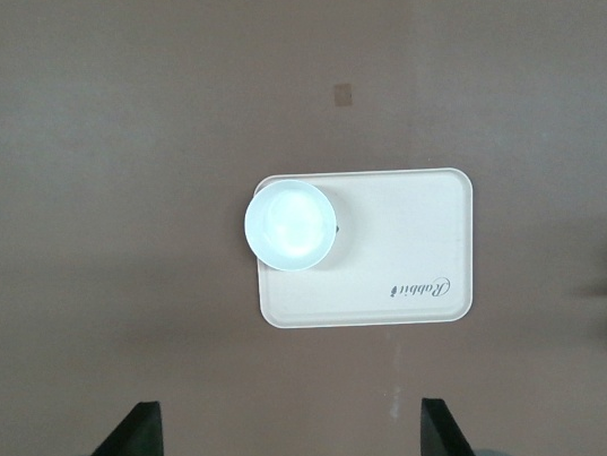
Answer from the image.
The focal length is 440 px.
Please estimate how far the surface at <601, 260> lies from the tray at <408, 250>. (Unit: centimeters)
It comes to 28.2 cm.

what's the real distance the surface at <17, 59> to the surface at <288, 246>
(Unit: centimeters)
44.9 cm

how far away is the tray at <408, 250> from the camera in this shot
(Unit: centimeters)
Estimated at 62.0 cm.

Tell me how far into the scene the surface at <17, 59> sits, measured from the camera. (Unit: centimeters)
That's 61.7 cm.

Please report the distance between the lens and the surface at <207, 44>. (Unit: centimeters)
The depth is 60.4 cm.

What depth does the camera see the surface at <235, 132> at? (Unit: centimeters)
Roughly 61.5 cm from the viewpoint.

